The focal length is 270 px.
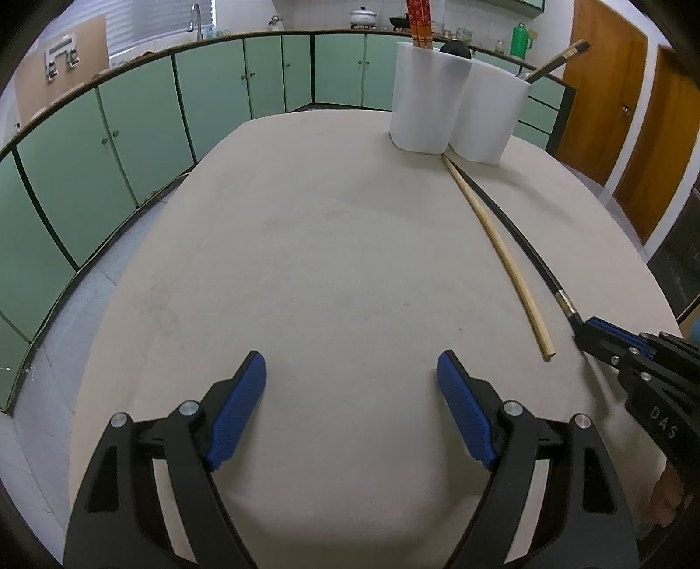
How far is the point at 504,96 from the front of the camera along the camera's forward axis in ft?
0.628

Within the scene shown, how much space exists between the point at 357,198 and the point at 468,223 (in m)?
0.088

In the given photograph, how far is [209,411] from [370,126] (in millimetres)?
353

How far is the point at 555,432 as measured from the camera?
0.198 ft

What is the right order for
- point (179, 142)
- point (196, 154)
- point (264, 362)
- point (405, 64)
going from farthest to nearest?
1. point (196, 154)
2. point (179, 142)
3. point (405, 64)
4. point (264, 362)

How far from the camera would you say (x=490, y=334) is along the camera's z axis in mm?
131

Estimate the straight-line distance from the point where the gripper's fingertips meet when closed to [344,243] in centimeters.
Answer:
7.3

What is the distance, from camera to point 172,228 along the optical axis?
178 millimetres

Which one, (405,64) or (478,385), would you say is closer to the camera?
(478,385)

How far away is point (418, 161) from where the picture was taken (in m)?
0.251

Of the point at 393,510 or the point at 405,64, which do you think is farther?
the point at 405,64

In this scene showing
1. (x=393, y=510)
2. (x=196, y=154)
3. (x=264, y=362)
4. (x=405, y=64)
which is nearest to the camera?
(x=393, y=510)

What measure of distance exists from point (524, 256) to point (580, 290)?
0.058 metres

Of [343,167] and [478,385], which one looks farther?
[343,167]

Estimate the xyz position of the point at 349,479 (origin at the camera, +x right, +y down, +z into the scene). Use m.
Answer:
(-0.001, 0.077, 0.087)

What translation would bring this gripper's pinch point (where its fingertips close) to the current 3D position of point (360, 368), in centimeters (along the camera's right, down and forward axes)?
(0.4, 0.3, -1.2)

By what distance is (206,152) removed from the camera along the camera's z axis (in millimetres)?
1244

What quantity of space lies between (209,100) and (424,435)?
1665 mm

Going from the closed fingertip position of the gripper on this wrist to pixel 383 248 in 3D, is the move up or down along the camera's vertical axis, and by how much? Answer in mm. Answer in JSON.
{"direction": "up", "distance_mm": 58}

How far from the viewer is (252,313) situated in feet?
0.440

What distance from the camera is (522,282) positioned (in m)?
0.149

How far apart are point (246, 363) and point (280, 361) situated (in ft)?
0.067

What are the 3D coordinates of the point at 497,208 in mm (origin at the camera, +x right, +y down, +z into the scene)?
(127, -68, 202)

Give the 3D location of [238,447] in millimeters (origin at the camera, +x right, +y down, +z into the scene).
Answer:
(-48, 69, 92)

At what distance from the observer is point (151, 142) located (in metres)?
0.880

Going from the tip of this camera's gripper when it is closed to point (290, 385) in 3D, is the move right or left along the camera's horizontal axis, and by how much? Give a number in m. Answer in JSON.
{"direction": "left", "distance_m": 0.027}

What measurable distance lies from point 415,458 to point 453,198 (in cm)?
19.8
